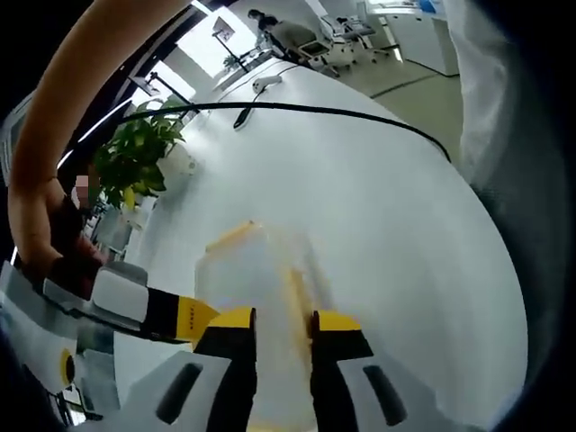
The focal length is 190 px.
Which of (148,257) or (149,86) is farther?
(149,86)

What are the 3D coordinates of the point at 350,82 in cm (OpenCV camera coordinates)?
(82.1, -176.5, 180.2)

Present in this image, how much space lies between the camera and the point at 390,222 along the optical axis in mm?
163

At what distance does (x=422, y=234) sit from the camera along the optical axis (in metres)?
0.139

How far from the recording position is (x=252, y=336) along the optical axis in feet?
0.262

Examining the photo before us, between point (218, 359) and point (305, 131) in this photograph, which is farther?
point (305, 131)

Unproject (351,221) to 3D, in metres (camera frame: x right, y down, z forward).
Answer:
(0.068, -0.001, 0.188)

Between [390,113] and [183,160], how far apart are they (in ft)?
1.750

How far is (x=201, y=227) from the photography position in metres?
0.357

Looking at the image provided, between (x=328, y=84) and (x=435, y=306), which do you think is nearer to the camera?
(x=435, y=306)

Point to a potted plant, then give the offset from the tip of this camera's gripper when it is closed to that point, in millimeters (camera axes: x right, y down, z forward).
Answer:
(135, 166), offset (-416, -207, 269)

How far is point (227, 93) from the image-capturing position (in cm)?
113.5

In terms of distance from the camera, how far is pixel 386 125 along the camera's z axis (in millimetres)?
214

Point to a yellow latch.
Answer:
[293, 290]

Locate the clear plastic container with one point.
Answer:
[252, 279]

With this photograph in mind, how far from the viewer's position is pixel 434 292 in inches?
4.44

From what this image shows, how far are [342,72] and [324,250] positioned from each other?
3001 mm

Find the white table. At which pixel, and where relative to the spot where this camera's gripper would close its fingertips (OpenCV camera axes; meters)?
[387, 225], offset (0.100, -0.048, 0.039)

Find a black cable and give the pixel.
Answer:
(340, 112)

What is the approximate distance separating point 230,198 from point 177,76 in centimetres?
409.7

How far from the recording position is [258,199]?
0.948ft

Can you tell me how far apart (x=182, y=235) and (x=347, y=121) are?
411 mm
